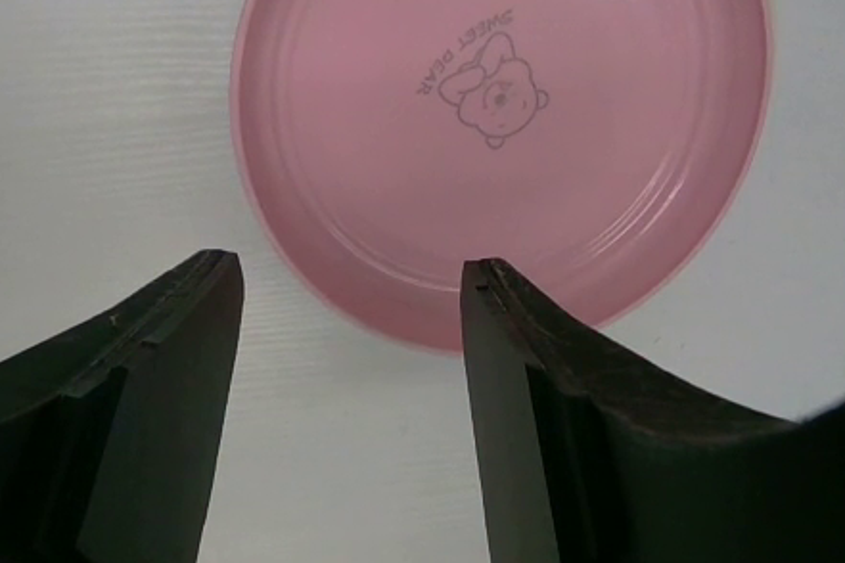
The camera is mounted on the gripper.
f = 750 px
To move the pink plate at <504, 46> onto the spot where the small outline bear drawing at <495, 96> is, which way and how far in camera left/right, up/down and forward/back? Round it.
Left 0.00m, down 0.02m, forward 0.00m.
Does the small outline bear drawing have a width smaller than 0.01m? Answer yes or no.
No.
